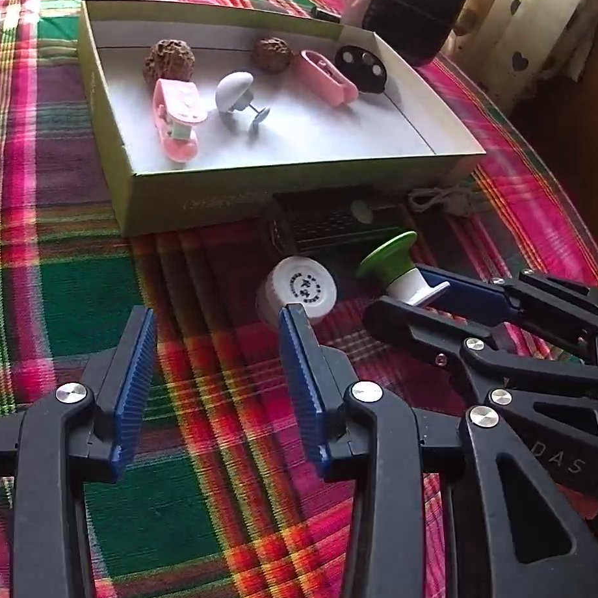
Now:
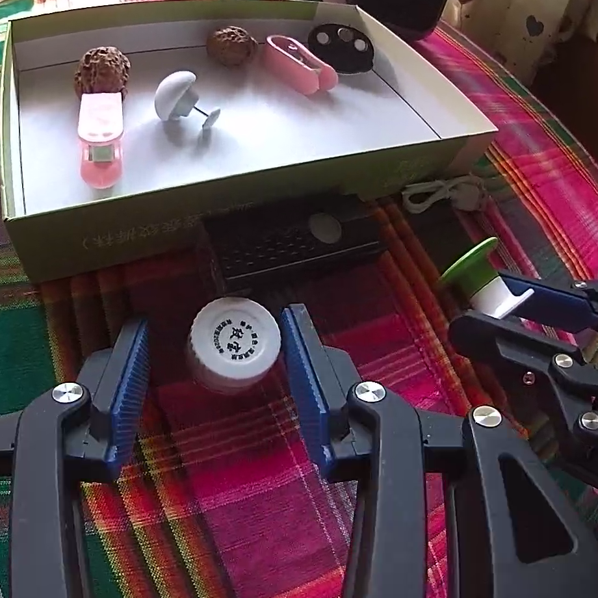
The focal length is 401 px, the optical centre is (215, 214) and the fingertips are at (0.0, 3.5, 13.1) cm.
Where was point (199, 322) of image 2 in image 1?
[278, 273]
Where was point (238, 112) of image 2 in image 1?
[279, 113]
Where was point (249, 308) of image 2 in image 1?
[313, 266]
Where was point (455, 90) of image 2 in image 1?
[451, 115]
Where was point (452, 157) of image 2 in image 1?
[447, 171]
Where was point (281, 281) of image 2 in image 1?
[334, 248]
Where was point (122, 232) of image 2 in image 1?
[213, 198]
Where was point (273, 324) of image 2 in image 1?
[330, 281]
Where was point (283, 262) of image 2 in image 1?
[335, 234]
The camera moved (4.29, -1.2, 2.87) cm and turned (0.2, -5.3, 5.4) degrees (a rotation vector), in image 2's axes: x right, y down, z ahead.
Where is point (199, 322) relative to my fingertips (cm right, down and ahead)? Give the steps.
In image 1: (278, 273)
Lens distortion: small
Without the rotation = (278, 273) rotated by (-0.2, 5.3, -5.4) degrees = (322, 268)
Disparity in x = 322 - 199 = 123 px
Pixels from centre = 322 - 215 = 107 px
Depth = (focal length * move right - pixels from centre * move ahead) / disparity = (401 * 4.29 - 107 * 2.87) / 123 = (1720.29 - 307.09) / 123 = 1413.2 / 123 = 11.5 cm
Right of the camera = (x - centre x) * depth / focal length = (199 - 215) * 11.5 / 401 = -0.5 cm
Down from the camera = (y - centre y) * depth / focal length = (322 - 214) * 11.5 / 401 = 3.1 cm
From the fingertips = (right, down, depth) - fingertips = (-0.5, 3.1, 11.5) - (0.0, 3.5, 13.1) = (-0.5, -0.4, -1.6) cm
Between the fingers? yes
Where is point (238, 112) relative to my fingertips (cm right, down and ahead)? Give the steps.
In image 1: (279, 113)
Lens distortion: small
Without the rotation = (279, 113) rotated by (-0.2, 5.3, -5.4) degrees = (308, 105)
Disparity in x = 308 - 238 = 70 px
Pixels from centre = 308 - 215 = 93 px
Depth = (focal length * move right - pixels from centre * move ahead) / disparity = (401 * 4.29 - 93 * 2.87) / 70 = (1720.29 - 266.91) / 70 = 1453.38 / 70 = 20.8 cm
Right of the camera = (x - centre x) * depth / focal length = (238 - 215) * 20.8 / 401 = 1.2 cm
Down from the camera = (y - centre y) * depth / focal length = (112 - 214) * 20.8 / 401 = -5.3 cm
From the fingertips = (right, down, depth) - fingertips = (1.2, -5.3, 20.8) - (0.0, 3.5, 13.1) = (1.2, -8.8, 7.7) cm
Between the fingers? no
